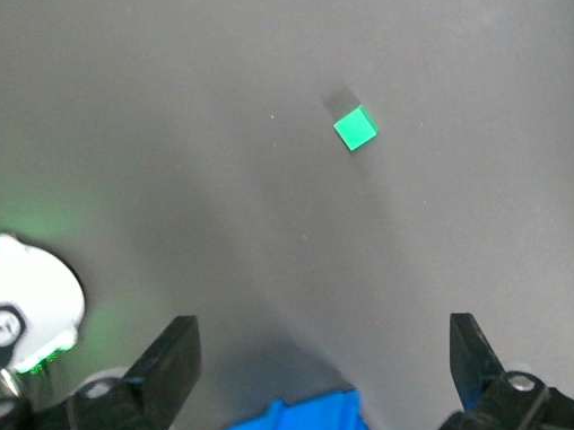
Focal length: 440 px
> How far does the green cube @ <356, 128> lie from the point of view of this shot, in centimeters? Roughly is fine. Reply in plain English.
From the viewpoint of this photo, the green cube @ <356, 128> is 51 cm away.
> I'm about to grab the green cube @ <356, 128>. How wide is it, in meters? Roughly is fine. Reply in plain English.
Measured across, the green cube @ <356, 128> comes to 0.04 m.
